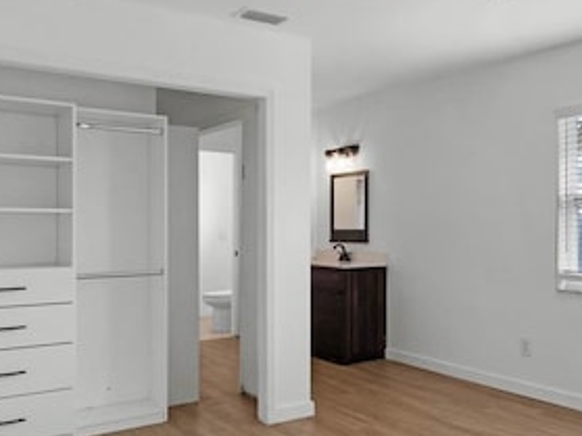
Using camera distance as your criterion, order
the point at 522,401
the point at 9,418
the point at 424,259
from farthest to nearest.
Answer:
the point at 424,259 → the point at 522,401 → the point at 9,418

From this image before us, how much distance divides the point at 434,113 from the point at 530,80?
1.06 m

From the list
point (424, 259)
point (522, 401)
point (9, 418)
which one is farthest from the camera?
point (424, 259)

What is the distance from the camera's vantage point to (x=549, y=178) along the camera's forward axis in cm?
467

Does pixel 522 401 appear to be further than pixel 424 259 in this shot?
No

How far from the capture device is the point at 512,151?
498 cm

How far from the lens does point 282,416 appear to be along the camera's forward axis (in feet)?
14.4

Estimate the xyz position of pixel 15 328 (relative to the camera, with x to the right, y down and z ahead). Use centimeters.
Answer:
(-145, 59, 393)

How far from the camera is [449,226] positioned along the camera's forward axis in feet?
18.3

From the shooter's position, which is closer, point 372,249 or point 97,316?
point 97,316

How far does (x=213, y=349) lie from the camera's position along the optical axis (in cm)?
695

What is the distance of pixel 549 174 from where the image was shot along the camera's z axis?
184 inches

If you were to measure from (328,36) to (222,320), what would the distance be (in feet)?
13.9

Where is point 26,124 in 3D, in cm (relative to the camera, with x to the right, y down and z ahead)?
(-152, -55, 427)

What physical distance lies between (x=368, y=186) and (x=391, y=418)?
2715mm

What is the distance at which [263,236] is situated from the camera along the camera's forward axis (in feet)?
14.5

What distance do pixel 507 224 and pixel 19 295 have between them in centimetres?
328

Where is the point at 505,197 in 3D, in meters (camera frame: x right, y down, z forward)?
(1.64, -0.16, 5.03)

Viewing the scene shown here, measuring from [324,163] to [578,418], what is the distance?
3.82 metres

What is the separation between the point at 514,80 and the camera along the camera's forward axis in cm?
496

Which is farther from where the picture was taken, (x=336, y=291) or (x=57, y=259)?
(x=336, y=291)

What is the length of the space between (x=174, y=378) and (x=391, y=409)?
1.48 meters

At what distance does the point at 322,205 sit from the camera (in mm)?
7217
